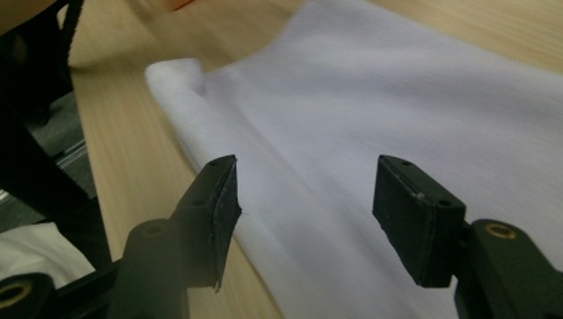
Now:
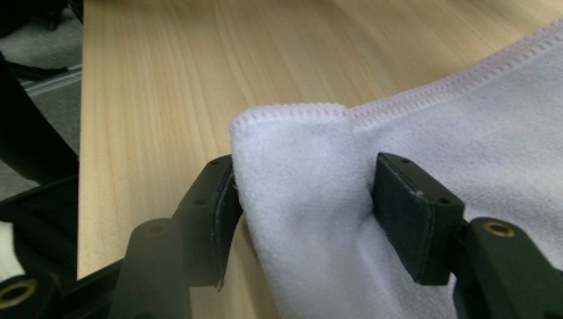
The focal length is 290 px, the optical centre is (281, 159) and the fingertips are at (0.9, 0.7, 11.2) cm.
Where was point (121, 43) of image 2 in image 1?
[102, 99]
